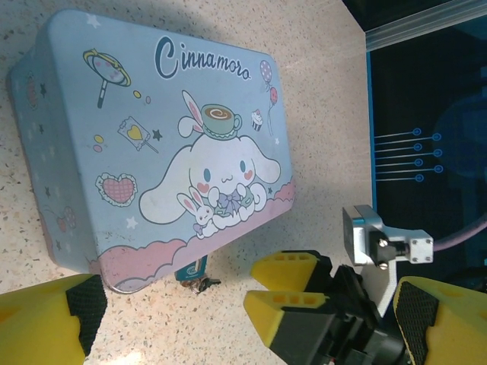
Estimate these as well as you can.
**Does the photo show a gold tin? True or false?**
false

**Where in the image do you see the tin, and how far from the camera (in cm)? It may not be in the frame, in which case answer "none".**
(152,144), 15 cm

